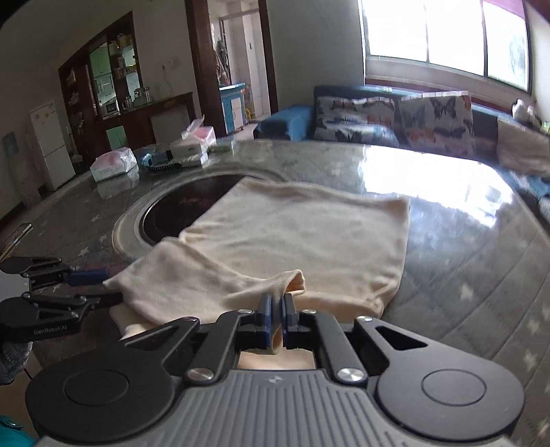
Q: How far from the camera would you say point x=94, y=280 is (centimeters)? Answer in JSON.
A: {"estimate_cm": 23.9}
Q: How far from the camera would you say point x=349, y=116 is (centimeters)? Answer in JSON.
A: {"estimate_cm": 168.1}
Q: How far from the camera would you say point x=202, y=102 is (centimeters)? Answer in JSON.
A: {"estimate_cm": 233.1}
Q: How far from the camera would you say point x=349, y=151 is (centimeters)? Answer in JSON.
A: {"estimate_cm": 55.3}
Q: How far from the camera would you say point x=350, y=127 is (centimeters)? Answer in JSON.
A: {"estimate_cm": 161.8}
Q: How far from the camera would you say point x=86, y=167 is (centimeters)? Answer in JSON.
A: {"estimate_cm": 351.4}
